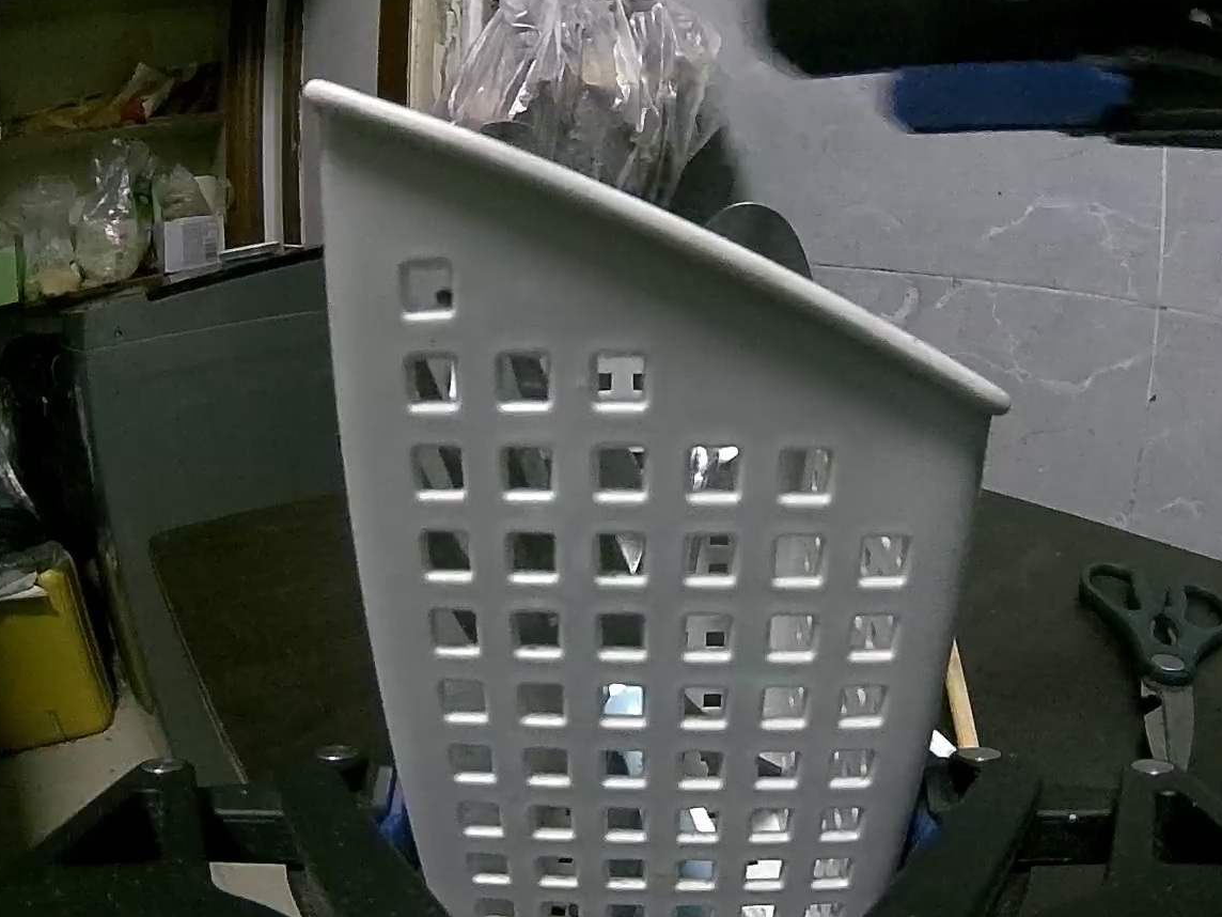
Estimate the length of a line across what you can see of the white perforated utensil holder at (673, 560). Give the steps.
Physical span ≈ 7.2 cm
Edge pixels: (349, 516), (973, 504)
Apparent span = √((973 - 349)² + (516 - 504)²) = 624 px
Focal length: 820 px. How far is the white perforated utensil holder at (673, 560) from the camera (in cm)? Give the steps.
Depth = focal length · physical span / apparent span = 820 · 7.2 / 624 = 9.5 cm
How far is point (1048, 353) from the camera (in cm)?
47.0
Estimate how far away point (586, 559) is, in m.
0.09
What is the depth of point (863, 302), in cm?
57.3
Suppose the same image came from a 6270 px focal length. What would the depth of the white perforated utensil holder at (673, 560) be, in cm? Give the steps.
Depth = focal length · physical span / apparent span = 6270 · 7.2 / 624 = 72.3 cm
